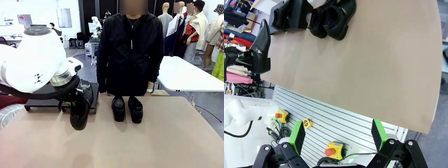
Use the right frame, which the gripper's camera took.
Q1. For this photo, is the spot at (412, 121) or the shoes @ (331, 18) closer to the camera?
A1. the spot at (412, 121)

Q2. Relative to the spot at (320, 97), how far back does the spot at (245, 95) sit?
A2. 235.1 cm

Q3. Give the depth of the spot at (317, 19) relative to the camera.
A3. 51.8 cm

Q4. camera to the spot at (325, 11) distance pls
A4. 52.9 cm

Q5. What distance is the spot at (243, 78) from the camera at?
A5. 151.4 cm

